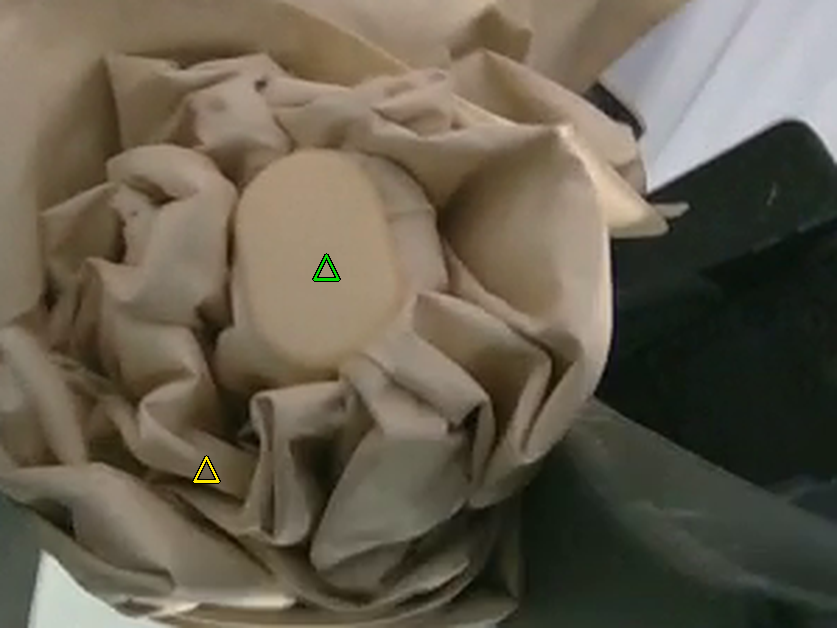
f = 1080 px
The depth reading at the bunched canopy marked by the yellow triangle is 98 mm.
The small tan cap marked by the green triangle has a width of 15 mm.
